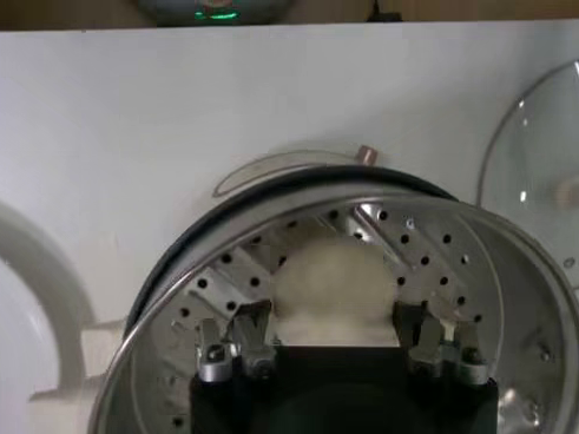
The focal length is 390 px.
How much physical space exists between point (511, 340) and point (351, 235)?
157mm

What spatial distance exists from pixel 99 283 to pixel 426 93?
0.38m

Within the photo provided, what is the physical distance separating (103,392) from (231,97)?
10.48 inches

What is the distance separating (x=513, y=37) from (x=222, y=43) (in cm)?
30.2

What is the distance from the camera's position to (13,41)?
326 mm

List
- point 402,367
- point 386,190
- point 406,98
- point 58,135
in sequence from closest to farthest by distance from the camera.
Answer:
point 402,367 < point 386,190 < point 58,135 < point 406,98

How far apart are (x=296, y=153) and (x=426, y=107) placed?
0.478 feet

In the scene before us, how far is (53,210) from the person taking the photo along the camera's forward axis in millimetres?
365

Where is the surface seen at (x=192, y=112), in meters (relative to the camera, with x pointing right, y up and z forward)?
(-0.088, 0.095, 0.364)

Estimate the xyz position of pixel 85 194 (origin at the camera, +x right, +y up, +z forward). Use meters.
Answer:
(-0.185, 0.021, 0.366)

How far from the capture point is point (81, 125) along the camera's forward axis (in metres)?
0.35

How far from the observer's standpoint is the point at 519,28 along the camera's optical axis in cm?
39.9

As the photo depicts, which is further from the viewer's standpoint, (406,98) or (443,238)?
(406,98)

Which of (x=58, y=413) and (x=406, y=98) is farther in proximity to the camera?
(x=406, y=98)

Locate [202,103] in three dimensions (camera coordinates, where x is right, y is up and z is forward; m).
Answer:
(-0.079, 0.104, 0.363)

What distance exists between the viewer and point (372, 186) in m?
0.20

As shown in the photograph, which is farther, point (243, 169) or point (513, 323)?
point (243, 169)

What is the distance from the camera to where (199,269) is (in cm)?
20.0

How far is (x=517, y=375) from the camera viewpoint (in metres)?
0.28

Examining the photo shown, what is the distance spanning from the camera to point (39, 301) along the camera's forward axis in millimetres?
360

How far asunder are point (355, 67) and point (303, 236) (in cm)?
21.2

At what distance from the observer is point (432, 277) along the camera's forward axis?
0.913 feet

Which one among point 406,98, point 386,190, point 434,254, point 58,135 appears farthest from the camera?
point 406,98
